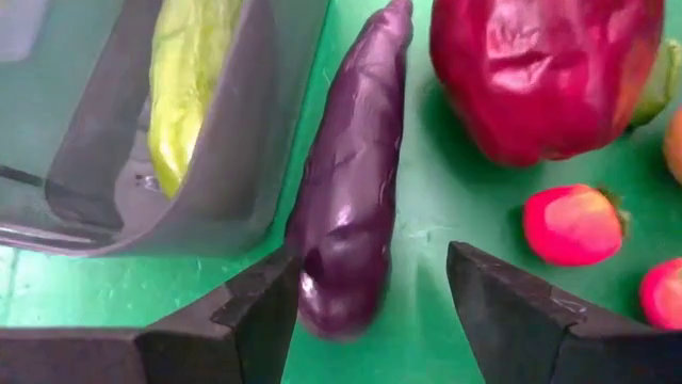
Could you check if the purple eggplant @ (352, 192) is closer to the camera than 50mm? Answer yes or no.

No

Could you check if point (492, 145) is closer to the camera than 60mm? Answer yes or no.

No

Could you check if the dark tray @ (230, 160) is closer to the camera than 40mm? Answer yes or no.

No

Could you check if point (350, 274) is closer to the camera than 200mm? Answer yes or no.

Yes

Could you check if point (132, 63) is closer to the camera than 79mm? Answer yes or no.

No

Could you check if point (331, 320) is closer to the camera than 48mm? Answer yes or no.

No

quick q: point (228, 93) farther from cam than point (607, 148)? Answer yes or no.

No

